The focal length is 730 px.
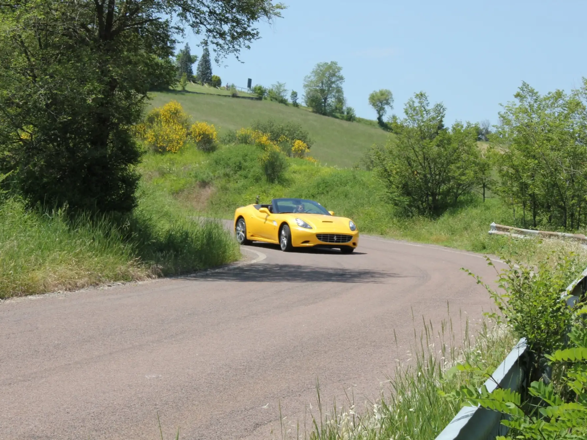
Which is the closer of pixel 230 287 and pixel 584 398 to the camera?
pixel 584 398

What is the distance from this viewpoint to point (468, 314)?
352 inches

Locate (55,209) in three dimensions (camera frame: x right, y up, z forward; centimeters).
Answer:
(-427, 18, 1318)

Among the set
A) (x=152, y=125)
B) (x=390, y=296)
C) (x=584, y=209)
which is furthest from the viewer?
(x=152, y=125)

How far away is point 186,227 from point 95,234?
14.2 feet

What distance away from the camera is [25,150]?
13287mm

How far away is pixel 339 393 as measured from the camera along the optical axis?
208 inches

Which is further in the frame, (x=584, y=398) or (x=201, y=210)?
(x=201, y=210)

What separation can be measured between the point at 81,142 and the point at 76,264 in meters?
3.49

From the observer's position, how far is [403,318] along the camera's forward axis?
28.4 feet

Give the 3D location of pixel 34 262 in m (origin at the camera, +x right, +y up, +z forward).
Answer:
(-3.68, -0.60, 10.45)

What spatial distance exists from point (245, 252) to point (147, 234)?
4.86m

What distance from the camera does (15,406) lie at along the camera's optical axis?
4747mm

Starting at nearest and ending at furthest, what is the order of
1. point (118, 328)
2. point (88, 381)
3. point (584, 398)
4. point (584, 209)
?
point (584, 398), point (88, 381), point (118, 328), point (584, 209)

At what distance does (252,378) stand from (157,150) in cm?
4804

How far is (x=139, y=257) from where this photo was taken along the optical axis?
1247cm

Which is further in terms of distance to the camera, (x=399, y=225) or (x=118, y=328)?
(x=399, y=225)

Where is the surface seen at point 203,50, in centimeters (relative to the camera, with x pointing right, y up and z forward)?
(-200, 378, 1635)

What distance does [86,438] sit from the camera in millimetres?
4156

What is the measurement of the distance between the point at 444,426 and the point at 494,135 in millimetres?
27914

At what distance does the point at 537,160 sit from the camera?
89.9ft

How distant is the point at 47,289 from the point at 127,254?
247 cm

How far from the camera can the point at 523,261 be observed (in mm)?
17719
